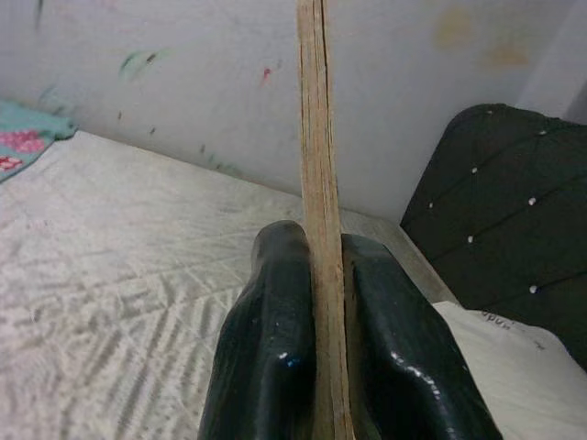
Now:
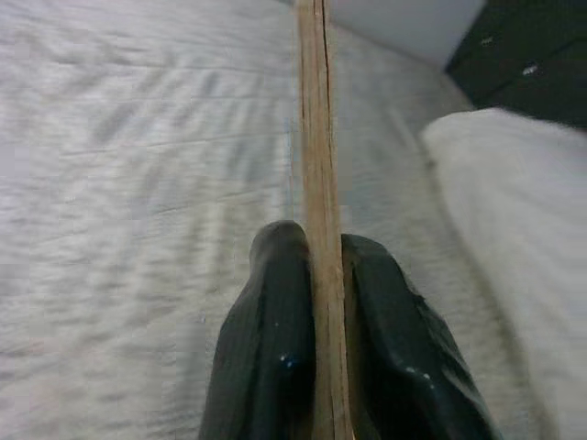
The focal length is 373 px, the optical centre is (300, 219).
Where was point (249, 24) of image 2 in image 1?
[228, 221]
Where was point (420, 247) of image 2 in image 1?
out of view
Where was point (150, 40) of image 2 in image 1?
[149, 276]
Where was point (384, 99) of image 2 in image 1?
hidden
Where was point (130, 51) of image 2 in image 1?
[133, 297]
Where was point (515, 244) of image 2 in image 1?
out of view
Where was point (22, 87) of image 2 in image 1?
[47, 381]
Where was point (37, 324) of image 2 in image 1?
out of view
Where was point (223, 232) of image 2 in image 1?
out of view
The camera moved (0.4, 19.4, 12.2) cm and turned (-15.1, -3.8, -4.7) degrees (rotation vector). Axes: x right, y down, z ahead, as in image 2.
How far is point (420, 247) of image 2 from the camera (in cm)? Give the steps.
In image 1: out of view, so can't triangulate
Estimated depth ≈ 48.7 cm
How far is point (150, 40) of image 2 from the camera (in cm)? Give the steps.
In image 1: (149, 276)
Lens distortion: small
With the camera's turn undone = (149, 276) rotated by (15.1, 3.8, 4.7) degrees = (177, 166)
Parallax in y = 166 - 40 = 126 px
Pixels from centre = 166 - 219 = -53 px
Depth = (focal length × move down - pixels from centre × move ahead) / parallax = (373 × 19.4 - (-53) × 12.2) / 126 = (7236.2 - (-646.6)) / 126 = 7882.8 / 126 = 62.6 cm
